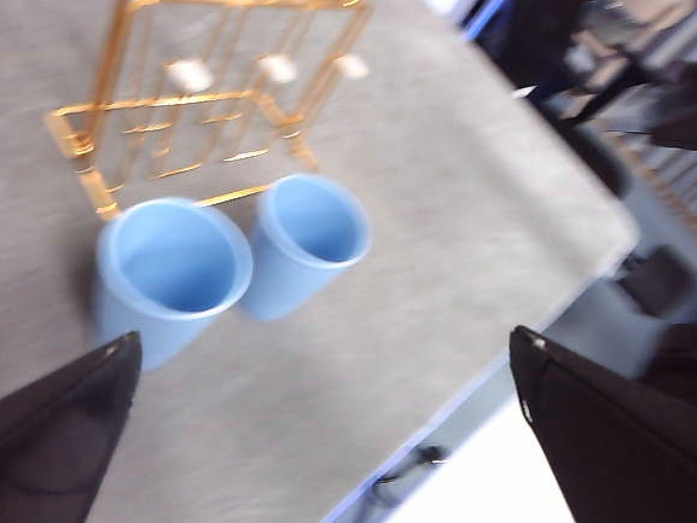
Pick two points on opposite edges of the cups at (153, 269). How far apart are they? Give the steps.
True size ≈ 8.1 cm
Endpoints: (112, 221), (204, 329)
Apparent size = √((204 − 112)² + (329 − 221)²) = 142 px
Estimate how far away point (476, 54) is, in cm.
98.8
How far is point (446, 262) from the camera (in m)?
0.608
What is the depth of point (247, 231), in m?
0.499
